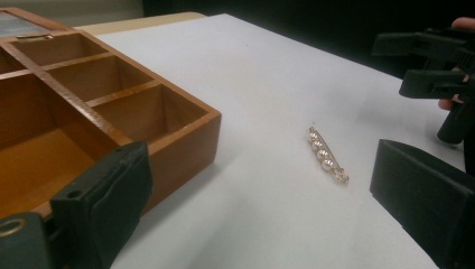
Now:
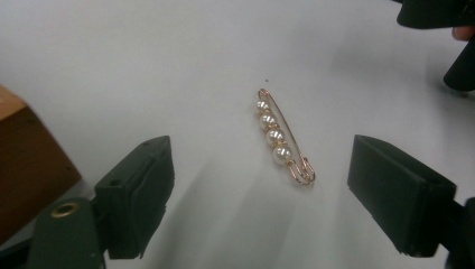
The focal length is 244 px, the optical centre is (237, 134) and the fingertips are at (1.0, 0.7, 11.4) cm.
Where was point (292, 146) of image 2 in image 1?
[334, 161]
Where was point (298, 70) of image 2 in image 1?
[334, 118]
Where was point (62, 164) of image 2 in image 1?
[212, 149]
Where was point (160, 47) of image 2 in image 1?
[242, 95]
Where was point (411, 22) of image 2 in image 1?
[407, 93]
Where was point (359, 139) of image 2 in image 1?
[384, 144]
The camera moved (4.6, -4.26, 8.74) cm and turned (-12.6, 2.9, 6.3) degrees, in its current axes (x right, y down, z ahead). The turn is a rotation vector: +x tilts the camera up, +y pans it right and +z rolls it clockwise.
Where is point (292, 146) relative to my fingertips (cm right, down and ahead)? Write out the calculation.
In image 1: (334, 161)
Lens distortion: small
Without the rotation = (334, 161) rotated by (12.6, -2.9, -6.3) degrees = (320, 97)
Disparity in y = 97 - 146 = -49 px
Pixels from centre = 97 - 134 = -37 px
Depth = (focal length * move down - pixels from centre * move ahead) / disparity = (244 * (-4.26) - (-37) * 8.74) / (-49) = (-1039.44 - (-323.38)) / (-49) = -716.06 / (-49) = 14.6 cm
Right of the camera = (x - centre x) * depth / focal length = (292 - 237) * 14.6 / 244 = 3.3 cm
Down from the camera = (y - centre y) * depth / focal length = (146 - 134) * 14.6 / 244 = 0.7 cm
From the fingertips = (right, down, depth) - fingertips = (3.3, 0.7, 14.6) - (1.0, 0.7, 11.4) = (2.3, 0.0, 3.2) cm
If I closed now, would that point be between the fingertips? no
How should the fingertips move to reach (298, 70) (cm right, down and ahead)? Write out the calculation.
In image 1: (334, 118)
Lens distortion: small
Without the rotation = (334, 118) rotated by (12.6, -2.9, -6.3) degrees = (318, 53)
Disparity in x = 318 - 298 = 20 px
Pixels from centre = 318 - 237 = 81 px
Depth = (focal length * move right - pixels from centre * move ahead) / disparity = (244 * 4.6 - 81 * 8.74) / 20 = (1122.4 - 707.94) / 20 = 414.46 / 20 = 20.7 cm
Right of the camera = (x - centre x) * depth / focal length = (298 - 237) * 20.7 / 244 = 5.2 cm
Down from the camera = (y - centre y) * depth / focal length = (70 - 134) * 20.7 / 244 = -5.4 cm
From the fingertips = (right, down, depth) - fingertips = (5.2, -5.4, 20.7) - (1.0, 0.7, 11.4) = (4.2, -6.1, 9.3) cm
If I closed now, would that point be between the fingertips? no
